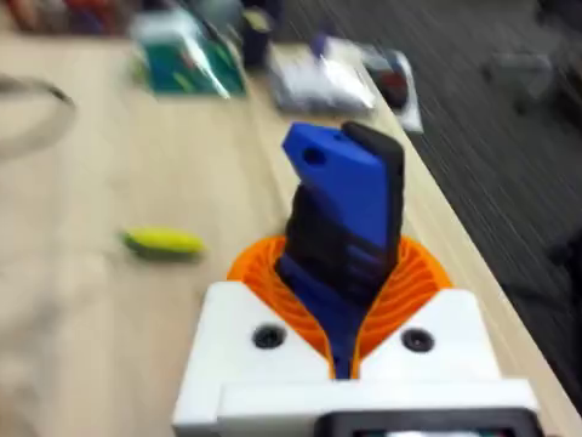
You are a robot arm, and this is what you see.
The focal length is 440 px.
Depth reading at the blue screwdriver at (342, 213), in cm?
16.4 cm or so.
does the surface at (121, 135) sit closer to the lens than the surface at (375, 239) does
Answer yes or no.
No.
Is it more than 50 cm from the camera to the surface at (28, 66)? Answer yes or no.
Yes.
